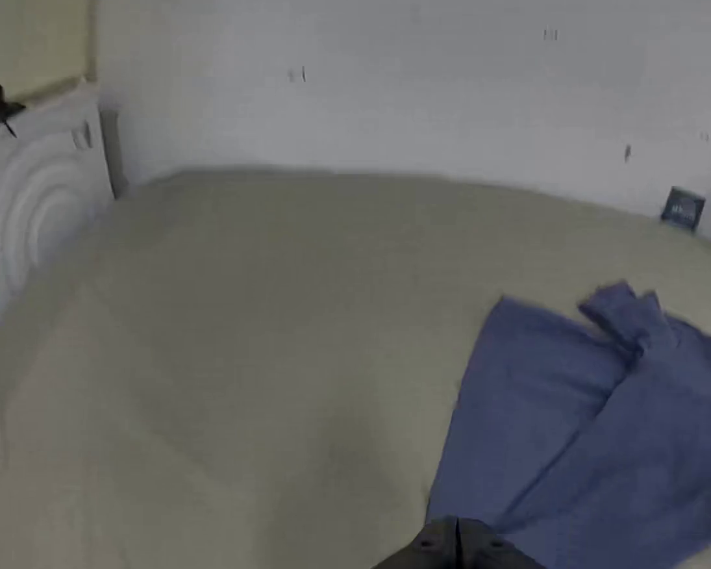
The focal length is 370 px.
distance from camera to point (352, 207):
30 in
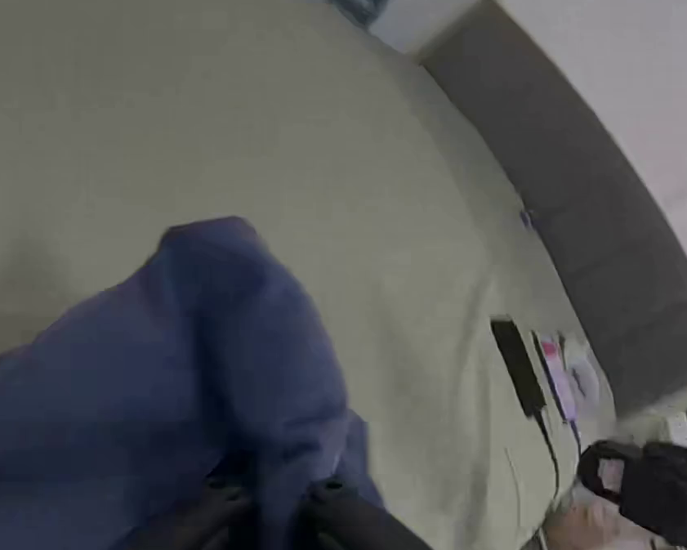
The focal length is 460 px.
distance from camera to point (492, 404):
21 in
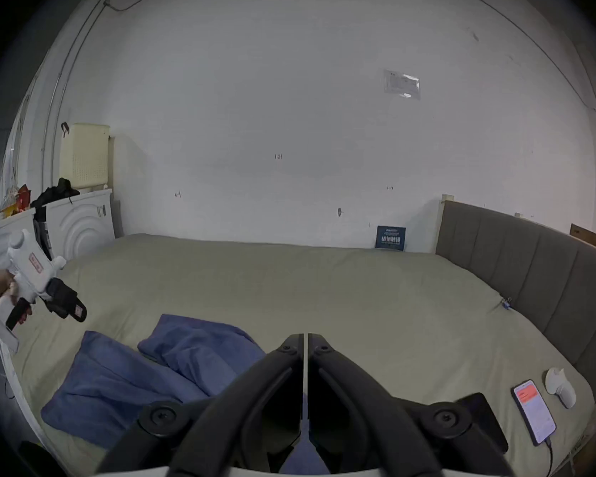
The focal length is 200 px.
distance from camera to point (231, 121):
38 in
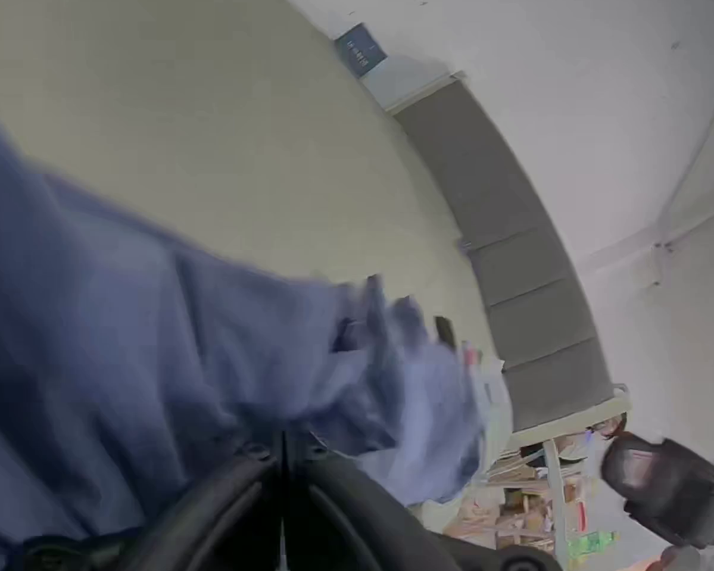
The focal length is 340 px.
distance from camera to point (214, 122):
7 in
